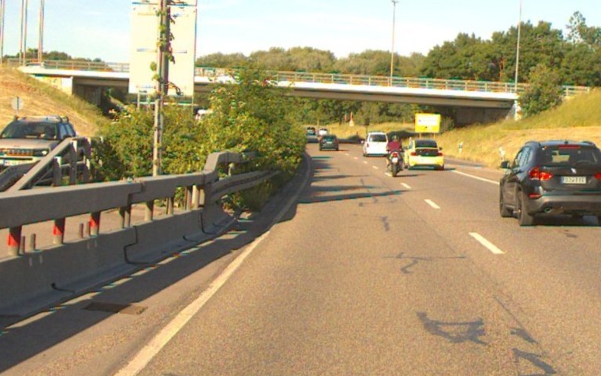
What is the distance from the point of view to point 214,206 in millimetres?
21187

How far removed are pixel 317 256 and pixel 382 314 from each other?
583 centimetres

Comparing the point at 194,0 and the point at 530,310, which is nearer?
the point at 530,310

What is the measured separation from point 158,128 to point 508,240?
9.01m

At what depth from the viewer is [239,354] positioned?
355 inches

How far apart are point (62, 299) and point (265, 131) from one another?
23412 mm

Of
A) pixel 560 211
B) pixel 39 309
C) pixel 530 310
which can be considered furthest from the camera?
pixel 560 211

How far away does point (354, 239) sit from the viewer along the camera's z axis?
767 inches

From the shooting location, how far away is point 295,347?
30.6 ft

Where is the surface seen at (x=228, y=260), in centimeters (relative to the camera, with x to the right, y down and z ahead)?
(-90, 86, 1583)

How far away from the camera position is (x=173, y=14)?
2567cm

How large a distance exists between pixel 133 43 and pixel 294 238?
776 cm

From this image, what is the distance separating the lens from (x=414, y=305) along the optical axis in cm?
1164

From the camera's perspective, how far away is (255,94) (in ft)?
114

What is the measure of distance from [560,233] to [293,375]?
13093 millimetres

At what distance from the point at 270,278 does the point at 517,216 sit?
12165 mm

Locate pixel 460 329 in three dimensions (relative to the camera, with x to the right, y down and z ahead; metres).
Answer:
(1.30, 1.09, 10.16)

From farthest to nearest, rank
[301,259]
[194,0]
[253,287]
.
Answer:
[194,0] > [301,259] > [253,287]

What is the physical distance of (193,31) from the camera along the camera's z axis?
2571 cm

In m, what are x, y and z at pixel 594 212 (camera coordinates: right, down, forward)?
(5.31, 0.42, 22.43)

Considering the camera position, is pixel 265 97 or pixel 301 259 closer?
pixel 301 259

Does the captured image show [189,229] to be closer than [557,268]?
No

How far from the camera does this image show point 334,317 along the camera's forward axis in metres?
10.9
